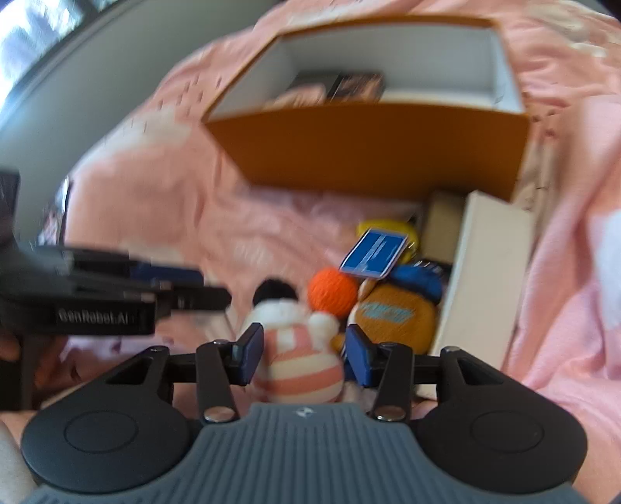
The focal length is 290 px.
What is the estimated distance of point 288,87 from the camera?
0.372 meters

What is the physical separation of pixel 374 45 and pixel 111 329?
1.349 feet

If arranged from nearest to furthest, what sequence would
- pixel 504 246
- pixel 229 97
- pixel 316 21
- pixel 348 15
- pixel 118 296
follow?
pixel 118 296 → pixel 504 246 → pixel 229 97 → pixel 348 15 → pixel 316 21

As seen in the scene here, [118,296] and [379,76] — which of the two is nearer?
[118,296]

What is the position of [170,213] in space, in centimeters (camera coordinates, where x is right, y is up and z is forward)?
(-15.9, 5.7, 31.4)

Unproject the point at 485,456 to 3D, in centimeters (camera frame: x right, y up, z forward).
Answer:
(3.3, -3.5, 3.6)

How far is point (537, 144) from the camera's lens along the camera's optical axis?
221 mm

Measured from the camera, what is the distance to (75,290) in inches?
3.87

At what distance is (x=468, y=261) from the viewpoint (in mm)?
183

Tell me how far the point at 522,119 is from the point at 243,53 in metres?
0.540

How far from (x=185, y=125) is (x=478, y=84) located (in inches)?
16.60

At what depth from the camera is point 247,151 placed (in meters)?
0.286

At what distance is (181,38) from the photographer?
1.089 meters

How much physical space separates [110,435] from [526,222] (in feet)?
0.837

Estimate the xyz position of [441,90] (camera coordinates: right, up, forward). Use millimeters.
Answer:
(184, 232, 314)

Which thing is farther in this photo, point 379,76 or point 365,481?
point 379,76

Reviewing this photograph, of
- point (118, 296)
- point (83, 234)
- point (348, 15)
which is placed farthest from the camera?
point (348, 15)

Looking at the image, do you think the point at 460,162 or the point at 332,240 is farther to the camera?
the point at 332,240

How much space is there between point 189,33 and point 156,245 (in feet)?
5.046

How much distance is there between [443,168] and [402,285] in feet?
0.332

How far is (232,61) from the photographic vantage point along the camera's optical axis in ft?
1.570

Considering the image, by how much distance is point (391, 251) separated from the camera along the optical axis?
0.732ft

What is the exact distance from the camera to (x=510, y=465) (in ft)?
0.107
